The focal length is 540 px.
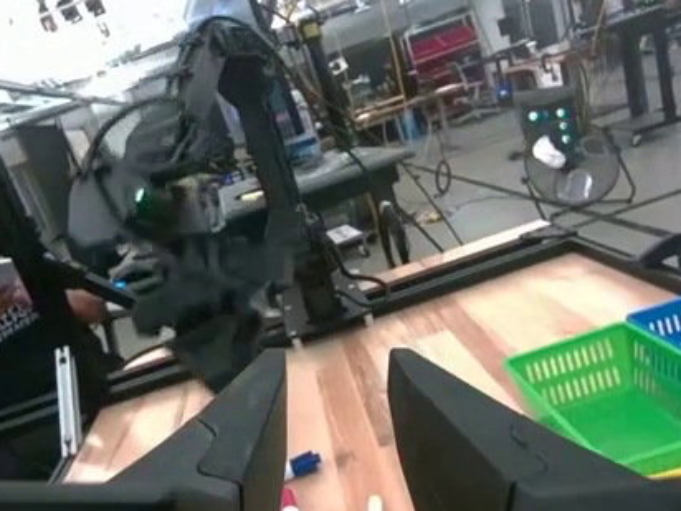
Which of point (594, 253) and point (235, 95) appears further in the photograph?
point (594, 253)

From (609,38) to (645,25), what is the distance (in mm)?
243

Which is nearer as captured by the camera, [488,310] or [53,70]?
[488,310]

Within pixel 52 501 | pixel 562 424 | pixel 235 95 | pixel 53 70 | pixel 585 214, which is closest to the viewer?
pixel 52 501

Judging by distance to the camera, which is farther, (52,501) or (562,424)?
(562,424)

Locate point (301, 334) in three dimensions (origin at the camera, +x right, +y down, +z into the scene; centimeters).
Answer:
(-5.6, 11.2, 75.5)

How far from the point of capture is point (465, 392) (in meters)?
0.08

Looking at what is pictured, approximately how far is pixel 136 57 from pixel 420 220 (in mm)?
2379

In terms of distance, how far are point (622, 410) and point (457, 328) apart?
0.795 feet

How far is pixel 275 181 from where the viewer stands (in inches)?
27.32

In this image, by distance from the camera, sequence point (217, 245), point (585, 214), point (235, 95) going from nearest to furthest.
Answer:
1. point (217, 245)
2. point (235, 95)
3. point (585, 214)

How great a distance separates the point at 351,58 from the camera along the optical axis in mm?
4242

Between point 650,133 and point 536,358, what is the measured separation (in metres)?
4.43

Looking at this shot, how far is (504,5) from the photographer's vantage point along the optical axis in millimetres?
4205

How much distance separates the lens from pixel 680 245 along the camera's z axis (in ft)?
2.15

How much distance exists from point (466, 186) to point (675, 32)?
1.73m

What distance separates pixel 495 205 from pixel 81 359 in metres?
3.45

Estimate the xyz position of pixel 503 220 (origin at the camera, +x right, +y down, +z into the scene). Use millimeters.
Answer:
(1022, -218, 3539)

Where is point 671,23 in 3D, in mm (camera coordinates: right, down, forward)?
(2292, -1610, 4022)

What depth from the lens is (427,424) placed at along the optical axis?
84 millimetres

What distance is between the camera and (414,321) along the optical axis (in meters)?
0.73

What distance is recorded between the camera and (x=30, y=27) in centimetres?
363.1

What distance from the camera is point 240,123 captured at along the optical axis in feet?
2.22
